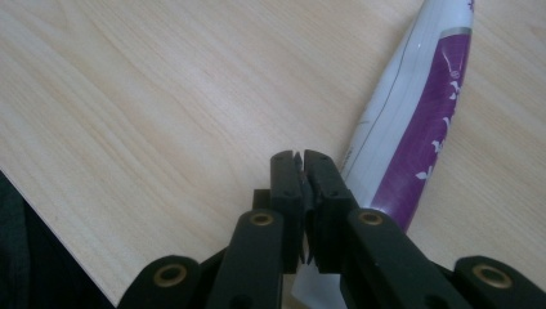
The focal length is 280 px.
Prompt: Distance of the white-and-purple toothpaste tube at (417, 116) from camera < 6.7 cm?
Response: no

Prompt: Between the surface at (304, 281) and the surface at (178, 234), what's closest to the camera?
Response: the surface at (304, 281)

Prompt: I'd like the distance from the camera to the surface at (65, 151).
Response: 12.6 cm

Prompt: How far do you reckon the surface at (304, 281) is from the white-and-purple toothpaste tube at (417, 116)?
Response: 8.6 cm

